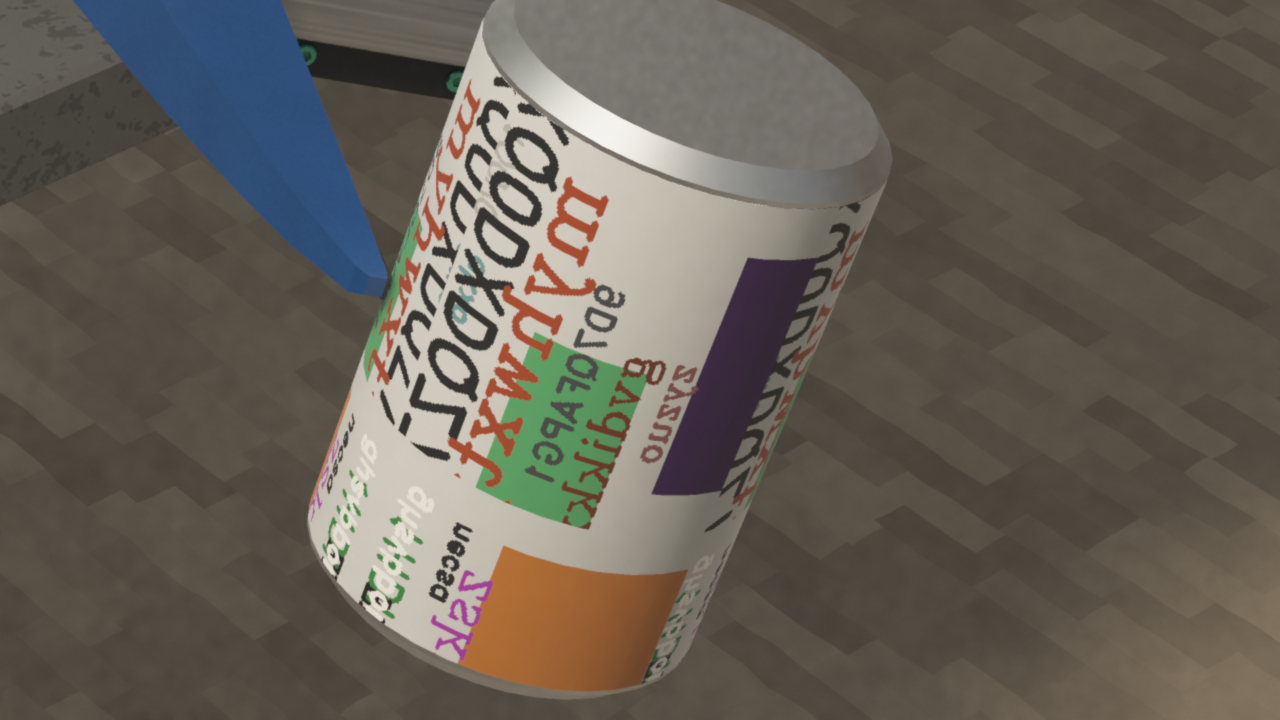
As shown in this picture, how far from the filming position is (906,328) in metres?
2.251

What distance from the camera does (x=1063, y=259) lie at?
2309 millimetres

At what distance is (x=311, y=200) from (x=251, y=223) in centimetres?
167.9

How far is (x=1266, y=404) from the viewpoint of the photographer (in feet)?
7.197

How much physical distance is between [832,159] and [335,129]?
1808mm

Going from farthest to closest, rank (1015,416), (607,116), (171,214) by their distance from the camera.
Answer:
(171,214) > (1015,416) > (607,116)

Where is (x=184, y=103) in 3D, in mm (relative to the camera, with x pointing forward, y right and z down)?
(698, -84, -47)

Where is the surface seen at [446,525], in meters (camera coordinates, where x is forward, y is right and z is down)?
(0.648, -0.033, 0.028)

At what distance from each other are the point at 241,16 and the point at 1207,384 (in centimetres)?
155.2

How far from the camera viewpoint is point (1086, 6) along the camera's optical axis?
2.543 metres

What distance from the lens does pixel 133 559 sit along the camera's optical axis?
6.816ft

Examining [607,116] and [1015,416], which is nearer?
[607,116]

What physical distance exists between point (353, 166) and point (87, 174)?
167 millimetres

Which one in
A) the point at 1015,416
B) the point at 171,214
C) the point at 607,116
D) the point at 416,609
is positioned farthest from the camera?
the point at 171,214

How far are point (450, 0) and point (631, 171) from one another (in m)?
0.164

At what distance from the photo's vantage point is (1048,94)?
2456 millimetres

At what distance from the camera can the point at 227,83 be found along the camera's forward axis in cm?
69.0

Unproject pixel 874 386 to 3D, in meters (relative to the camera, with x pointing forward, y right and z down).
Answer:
(2.206, 0.137, 0.015)

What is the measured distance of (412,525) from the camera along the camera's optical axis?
0.652 metres

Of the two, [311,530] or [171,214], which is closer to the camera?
[311,530]

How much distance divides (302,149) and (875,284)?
162.0 centimetres

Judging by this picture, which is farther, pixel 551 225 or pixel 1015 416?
pixel 1015 416

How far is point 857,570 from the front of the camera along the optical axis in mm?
2073
